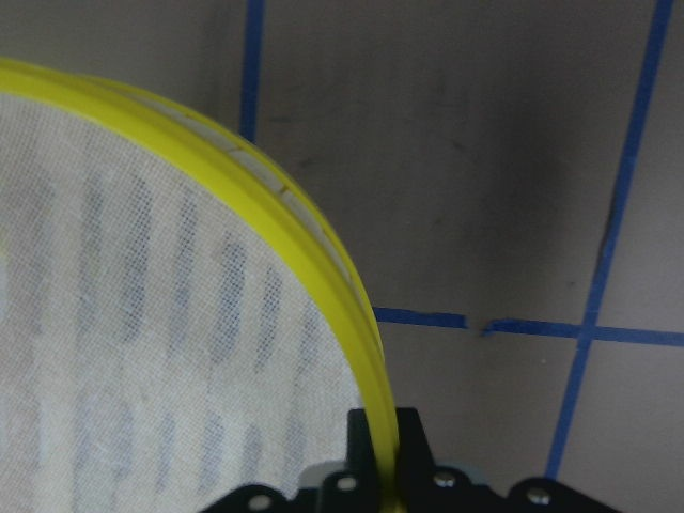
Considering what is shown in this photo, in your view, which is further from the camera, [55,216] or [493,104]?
[493,104]

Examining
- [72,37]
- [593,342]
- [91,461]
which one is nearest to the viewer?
[91,461]

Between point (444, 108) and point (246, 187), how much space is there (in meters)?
0.22

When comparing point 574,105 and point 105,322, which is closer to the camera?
point 105,322

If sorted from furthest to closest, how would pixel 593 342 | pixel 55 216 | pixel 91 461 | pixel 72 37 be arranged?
pixel 593 342 > pixel 72 37 > pixel 91 461 > pixel 55 216

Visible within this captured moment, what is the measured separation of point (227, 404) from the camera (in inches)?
6.98

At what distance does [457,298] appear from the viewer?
329 mm

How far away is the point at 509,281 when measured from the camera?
326mm

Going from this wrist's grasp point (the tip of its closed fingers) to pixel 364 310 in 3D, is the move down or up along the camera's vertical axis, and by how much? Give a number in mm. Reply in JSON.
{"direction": "up", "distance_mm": 45}

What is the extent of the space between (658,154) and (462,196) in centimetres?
12.5

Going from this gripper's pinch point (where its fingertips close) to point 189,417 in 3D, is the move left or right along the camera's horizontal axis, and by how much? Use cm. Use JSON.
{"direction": "left", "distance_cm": 6.9}

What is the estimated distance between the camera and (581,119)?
0.990 feet

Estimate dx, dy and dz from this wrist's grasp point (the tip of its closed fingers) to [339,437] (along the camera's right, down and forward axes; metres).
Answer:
(-0.014, 0.001, 0.004)

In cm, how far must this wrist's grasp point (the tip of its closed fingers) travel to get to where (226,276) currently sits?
7.3

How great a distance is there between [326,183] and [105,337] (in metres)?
0.17

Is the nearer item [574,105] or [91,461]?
[91,461]

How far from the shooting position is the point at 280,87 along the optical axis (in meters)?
0.29

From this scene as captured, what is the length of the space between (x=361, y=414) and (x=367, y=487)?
4.3cm

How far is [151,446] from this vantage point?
0.19 meters

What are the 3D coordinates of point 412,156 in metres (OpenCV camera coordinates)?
(0.039, -0.060, 0.305)

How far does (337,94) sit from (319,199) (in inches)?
2.52

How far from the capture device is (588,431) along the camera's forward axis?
355mm

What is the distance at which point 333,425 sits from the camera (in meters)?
0.16

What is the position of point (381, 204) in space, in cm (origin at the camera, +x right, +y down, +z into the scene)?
(2.1, -3.1, 31.2)

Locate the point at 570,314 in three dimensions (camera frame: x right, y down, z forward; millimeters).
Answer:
(150, 42, 333)

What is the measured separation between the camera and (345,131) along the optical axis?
0.987 feet

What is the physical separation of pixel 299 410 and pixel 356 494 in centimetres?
6.3
